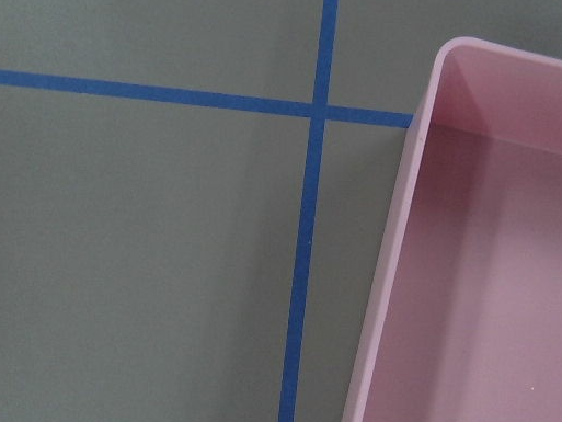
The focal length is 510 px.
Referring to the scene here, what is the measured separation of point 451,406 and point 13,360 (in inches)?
11.17

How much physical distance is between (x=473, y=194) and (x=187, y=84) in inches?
8.13

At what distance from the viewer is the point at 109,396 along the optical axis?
33.1 cm

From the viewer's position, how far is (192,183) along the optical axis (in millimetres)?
345

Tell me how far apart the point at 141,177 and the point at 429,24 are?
0.732 ft

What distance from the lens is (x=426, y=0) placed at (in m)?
0.352

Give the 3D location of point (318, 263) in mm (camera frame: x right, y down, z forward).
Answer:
(25, 35, 335)

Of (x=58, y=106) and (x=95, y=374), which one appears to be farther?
(x=58, y=106)

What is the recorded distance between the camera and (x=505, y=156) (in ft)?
1.104

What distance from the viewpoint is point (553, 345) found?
0.321 metres

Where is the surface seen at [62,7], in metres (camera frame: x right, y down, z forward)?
(-0.151, -0.141, 0.362)

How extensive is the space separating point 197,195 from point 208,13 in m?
0.127

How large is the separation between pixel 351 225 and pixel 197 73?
147mm

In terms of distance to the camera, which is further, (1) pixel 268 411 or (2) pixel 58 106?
(2) pixel 58 106

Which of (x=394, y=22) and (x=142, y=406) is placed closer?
(x=142, y=406)

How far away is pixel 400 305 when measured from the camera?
328 mm

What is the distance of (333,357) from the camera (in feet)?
1.076

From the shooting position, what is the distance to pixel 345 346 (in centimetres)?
32.8

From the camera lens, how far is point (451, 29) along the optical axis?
34.9 centimetres

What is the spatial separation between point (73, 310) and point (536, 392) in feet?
0.997

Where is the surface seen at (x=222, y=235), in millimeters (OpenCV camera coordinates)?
(-38, 16, 340)
